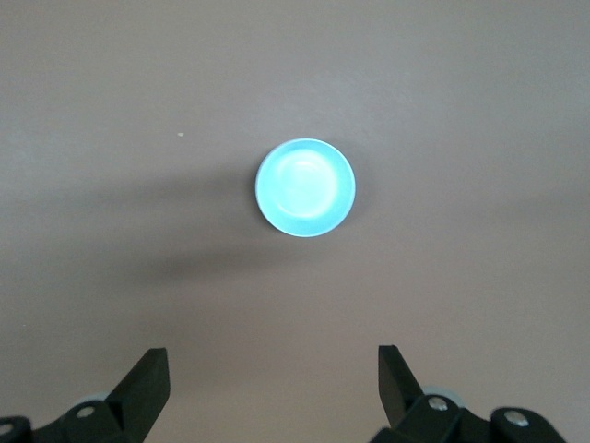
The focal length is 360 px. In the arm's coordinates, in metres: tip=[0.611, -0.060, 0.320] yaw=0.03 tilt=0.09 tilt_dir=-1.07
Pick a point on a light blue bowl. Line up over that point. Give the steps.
Light blue bowl: pixel (306, 186)
Where the gripper would land: (277, 225)
Offset right in the image ≈ 0.039 m
Offset up in the image ≈ 0.046 m
Image right, in the arm's axes = (cos(yaw), sin(yaw)) = (cos(0.03), sin(0.03)) = (1.000, 0.030)
Image up, in the arm's axes = (-sin(yaw), cos(yaw)) = (-0.030, 1.000)
Move = offset right × image right + offset up × image up = 0.039 × (1.000, 0.030) + 0.046 × (-0.030, 1.000) = (0.038, 0.047) m
Goal = tip + move = (0.611, -0.060) + (0.038, 0.047) = (0.649, -0.013) m
Distance to move = √(0.038² + 0.047²) = 0.060 m
Lined up to begin with (within 0.02 m)? 0.060 ≥ 0.02, so no
